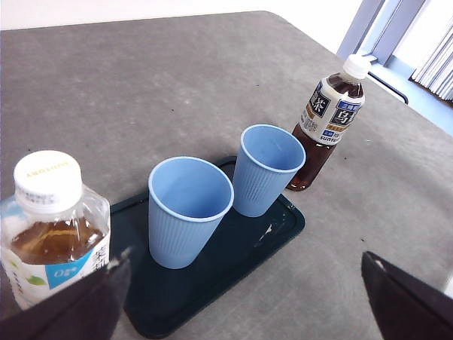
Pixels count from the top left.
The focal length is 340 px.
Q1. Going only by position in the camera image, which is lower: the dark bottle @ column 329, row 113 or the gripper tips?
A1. the gripper tips

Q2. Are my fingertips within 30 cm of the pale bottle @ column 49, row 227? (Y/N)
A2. Y

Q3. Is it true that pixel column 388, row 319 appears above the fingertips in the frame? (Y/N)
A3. N

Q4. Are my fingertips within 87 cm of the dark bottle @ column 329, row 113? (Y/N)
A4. Y

